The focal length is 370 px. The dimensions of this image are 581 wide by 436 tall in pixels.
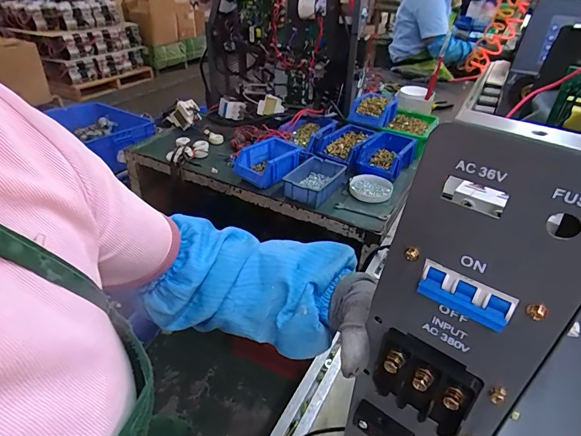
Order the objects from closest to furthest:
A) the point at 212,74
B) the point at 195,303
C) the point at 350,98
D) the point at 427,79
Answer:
the point at 195,303 → the point at 350,98 → the point at 212,74 → the point at 427,79

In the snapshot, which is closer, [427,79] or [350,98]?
[350,98]

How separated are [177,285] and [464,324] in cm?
24.9

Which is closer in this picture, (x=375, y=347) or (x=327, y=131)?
(x=375, y=347)

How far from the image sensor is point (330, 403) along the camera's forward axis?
508mm

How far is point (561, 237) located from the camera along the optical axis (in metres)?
0.177

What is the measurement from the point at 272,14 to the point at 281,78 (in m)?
0.203

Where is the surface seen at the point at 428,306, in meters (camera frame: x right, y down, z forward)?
(0.090, 0.058, 0.245)

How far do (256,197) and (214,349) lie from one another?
0.745m

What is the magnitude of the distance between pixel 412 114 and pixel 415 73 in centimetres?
92.8

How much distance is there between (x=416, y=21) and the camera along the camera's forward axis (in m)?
1.971

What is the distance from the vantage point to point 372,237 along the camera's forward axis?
80.5 centimetres

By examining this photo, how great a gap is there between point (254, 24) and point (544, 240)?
1.271 meters

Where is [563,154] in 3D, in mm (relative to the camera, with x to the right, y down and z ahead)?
(117, -27, 161)

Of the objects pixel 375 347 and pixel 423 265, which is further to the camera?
pixel 375 347

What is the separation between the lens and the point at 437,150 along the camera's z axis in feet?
0.637

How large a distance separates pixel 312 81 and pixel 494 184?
3.899 ft

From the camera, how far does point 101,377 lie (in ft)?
0.722

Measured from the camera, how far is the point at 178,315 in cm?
38.5

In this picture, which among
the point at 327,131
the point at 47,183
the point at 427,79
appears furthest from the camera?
the point at 427,79

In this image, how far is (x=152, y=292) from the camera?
0.365 metres

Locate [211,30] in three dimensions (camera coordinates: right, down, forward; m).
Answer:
(-0.263, -0.621, 1.242)

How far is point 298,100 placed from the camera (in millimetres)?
1339
